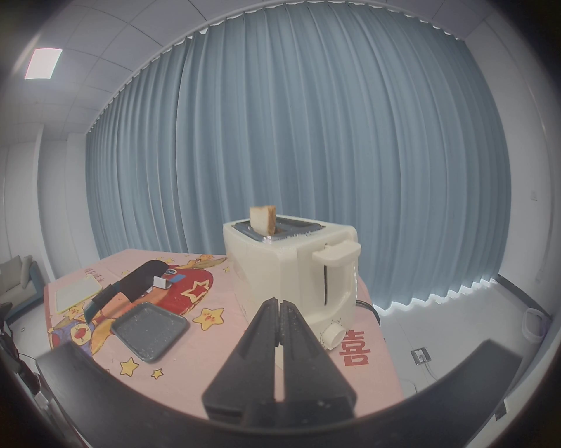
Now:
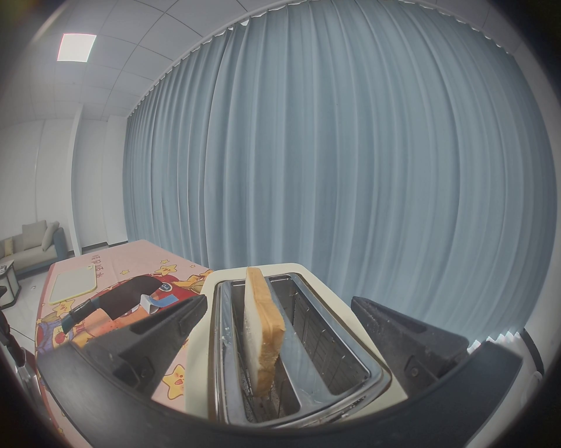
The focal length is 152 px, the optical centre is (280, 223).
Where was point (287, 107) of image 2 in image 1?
[247, 113]
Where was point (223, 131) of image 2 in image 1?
[191, 138]
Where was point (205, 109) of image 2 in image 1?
[171, 119]
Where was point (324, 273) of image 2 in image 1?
hidden
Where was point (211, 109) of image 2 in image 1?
[177, 118]
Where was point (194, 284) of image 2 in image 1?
[195, 265]
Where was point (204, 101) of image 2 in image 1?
[168, 111]
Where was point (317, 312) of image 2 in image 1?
[290, 221]
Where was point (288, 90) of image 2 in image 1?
[247, 97]
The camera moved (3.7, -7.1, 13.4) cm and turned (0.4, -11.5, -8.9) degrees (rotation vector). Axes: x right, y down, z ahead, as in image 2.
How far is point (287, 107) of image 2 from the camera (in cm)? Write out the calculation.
Same point in image 1: (247, 113)
Lens distortion: too large to triangulate
Depth ≈ 74.9 cm
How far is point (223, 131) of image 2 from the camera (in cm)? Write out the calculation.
Same point in image 1: (191, 138)
Lens distortion: too large to triangulate
Depth ≈ 99.4 cm
